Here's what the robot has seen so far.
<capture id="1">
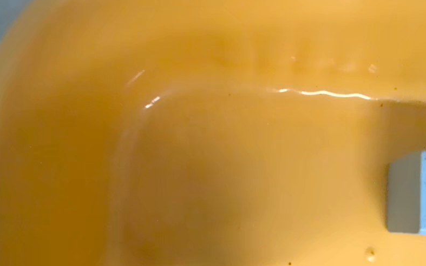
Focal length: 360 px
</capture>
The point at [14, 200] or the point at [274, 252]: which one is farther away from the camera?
the point at [274, 252]
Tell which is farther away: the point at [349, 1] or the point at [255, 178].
the point at [255, 178]
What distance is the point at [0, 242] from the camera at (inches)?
4.2 in
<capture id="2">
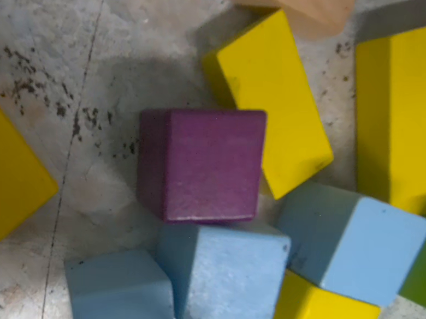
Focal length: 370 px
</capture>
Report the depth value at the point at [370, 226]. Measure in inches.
5.1 in
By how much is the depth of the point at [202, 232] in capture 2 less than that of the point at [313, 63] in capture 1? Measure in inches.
1.4 in
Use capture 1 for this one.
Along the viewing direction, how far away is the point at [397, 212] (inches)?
5.4 in
